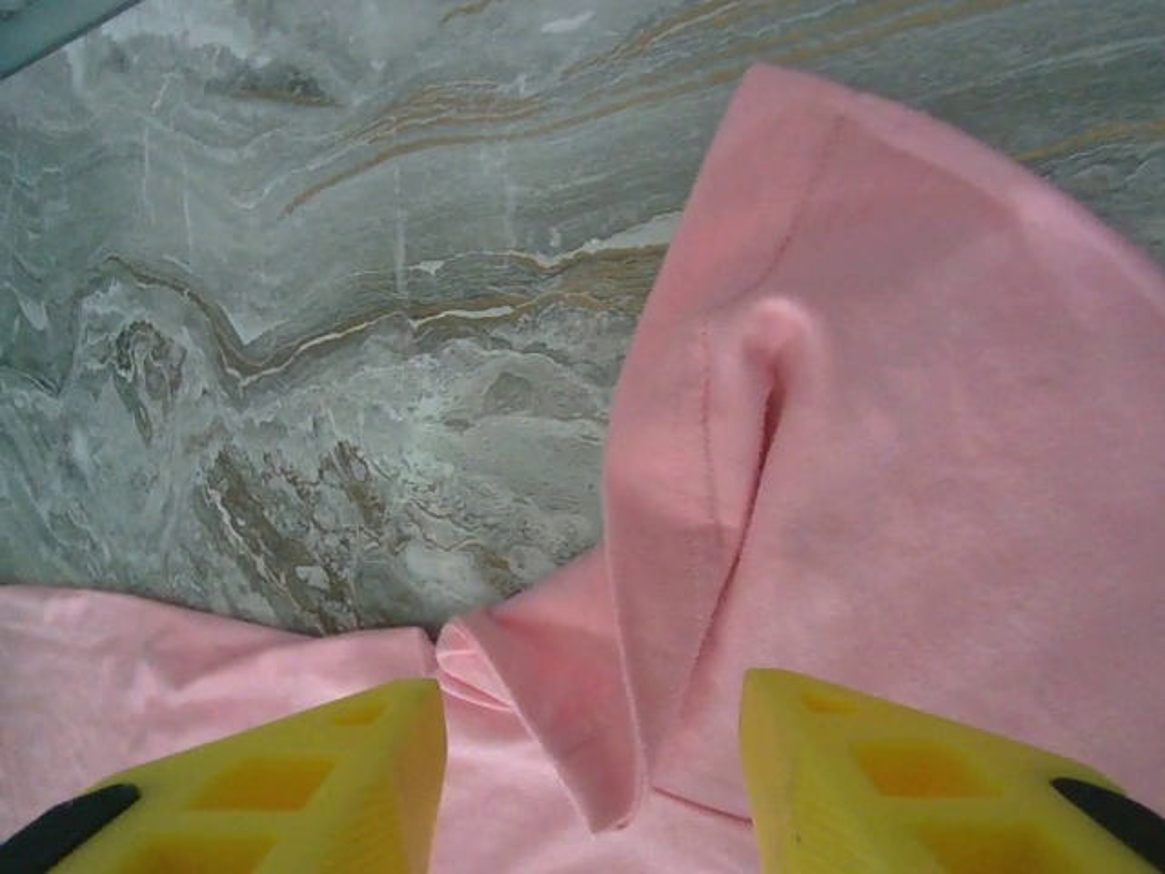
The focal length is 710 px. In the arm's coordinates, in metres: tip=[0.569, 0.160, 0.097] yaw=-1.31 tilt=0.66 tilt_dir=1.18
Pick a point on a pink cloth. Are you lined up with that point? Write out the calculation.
Pink cloth: pixel (883, 483)
Spot straight below the gripper: (766, 577)
Offset right in the picture ≈ 0.025 m
Offset up in the picture ≈ 0.022 m
Picture right, in the arm's axes = (cos(yaw), sin(yaw)) = (cos(-1.31), sin(-1.31)) = (0.258, -0.966)
Picture up, in the arm's axes = (-sin(yaw), cos(yaw)) = (0.966, 0.258)
Move = offset right × picture right + offset up × picture up = 0.025 × (0.258, -0.966) + 0.022 × (0.966, 0.258) = (0.028, -0.018) m
Target = tip + move = (0.569, 0.160) + (0.028, -0.018) = (0.597, 0.142) m
Distance to move = √(0.028² + (-0.018)²) = 0.033 m
Lined up (within 0.02 m)? 0.033 ≥ 0.02, so no
